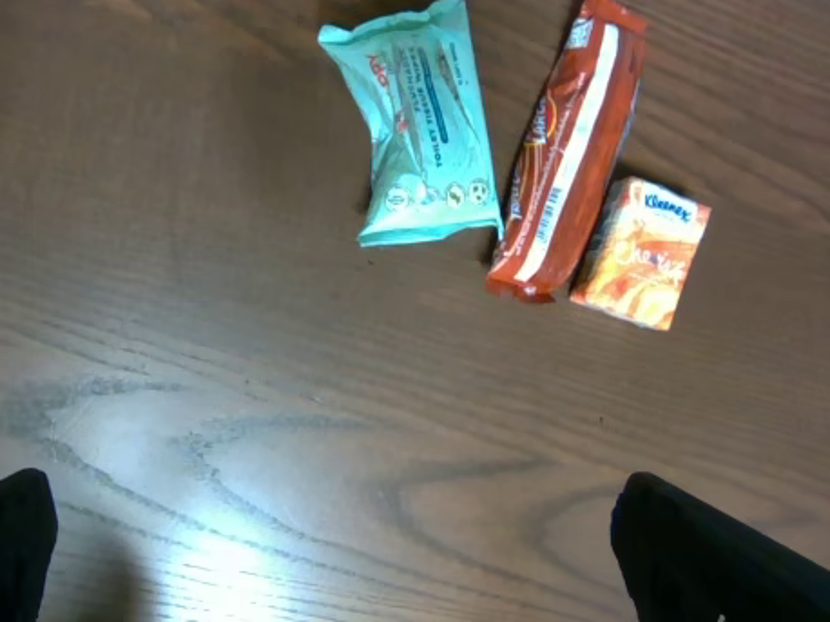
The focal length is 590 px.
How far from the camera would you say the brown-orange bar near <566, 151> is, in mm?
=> ~311 mm
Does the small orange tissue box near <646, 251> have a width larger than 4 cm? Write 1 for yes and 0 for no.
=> 1
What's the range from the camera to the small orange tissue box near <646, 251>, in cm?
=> ~32.0 cm
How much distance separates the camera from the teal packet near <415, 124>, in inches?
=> ~11.3 in
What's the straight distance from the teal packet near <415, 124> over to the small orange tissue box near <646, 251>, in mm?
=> ~147 mm
